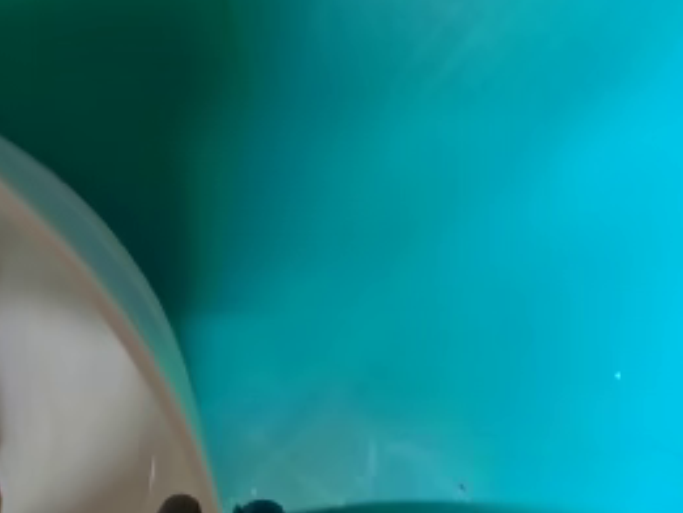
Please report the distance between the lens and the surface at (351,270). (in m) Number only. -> 0.119
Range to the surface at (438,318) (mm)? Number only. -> 123
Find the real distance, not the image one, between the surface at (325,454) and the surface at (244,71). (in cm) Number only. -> 5.7
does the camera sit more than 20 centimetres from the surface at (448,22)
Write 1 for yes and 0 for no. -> 0
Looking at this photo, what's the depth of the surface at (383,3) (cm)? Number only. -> 10.9
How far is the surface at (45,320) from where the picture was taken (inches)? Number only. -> 4.3
